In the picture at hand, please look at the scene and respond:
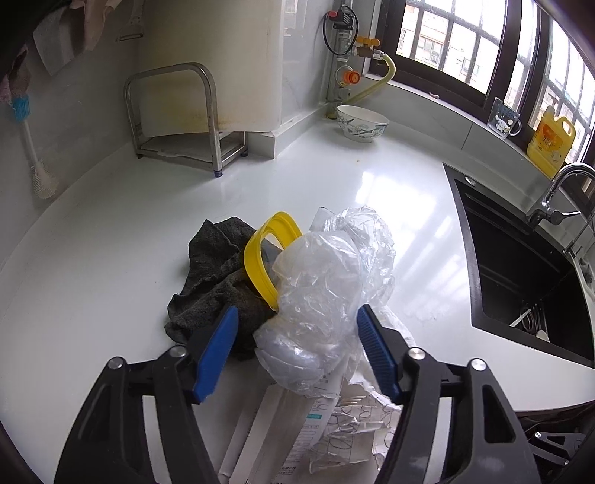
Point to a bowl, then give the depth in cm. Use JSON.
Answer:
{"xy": [363, 123], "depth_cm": 38.2}

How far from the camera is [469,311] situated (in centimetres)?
20.0

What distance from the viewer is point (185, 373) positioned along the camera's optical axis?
0.210 feet

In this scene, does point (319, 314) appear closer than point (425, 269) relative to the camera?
Yes

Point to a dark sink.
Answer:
(521,261)

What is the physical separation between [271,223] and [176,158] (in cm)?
26.4

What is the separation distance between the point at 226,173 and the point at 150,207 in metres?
0.120

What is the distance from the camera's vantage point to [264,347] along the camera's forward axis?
0.317 feet

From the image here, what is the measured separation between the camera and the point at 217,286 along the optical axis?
0.139m

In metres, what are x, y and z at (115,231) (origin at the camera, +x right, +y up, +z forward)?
(-0.230, 0.023, 0.221)

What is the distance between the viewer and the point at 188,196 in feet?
0.892

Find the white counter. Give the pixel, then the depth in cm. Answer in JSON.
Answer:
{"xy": [112, 238], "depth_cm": 21.3}

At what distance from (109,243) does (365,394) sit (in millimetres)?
300

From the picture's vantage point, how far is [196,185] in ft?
0.944

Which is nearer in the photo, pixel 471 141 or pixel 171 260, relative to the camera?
pixel 171 260

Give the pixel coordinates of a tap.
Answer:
(538,217)

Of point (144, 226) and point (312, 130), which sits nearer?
point (144, 226)

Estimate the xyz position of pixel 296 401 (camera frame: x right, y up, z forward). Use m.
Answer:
(-0.001, -0.090, 0.114)

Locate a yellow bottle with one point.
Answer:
(550, 145)

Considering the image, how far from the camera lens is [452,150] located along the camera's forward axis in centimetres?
46.1

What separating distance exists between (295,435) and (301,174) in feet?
1.022

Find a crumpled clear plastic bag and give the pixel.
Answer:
(327, 283)

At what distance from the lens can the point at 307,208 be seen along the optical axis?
0.276 m
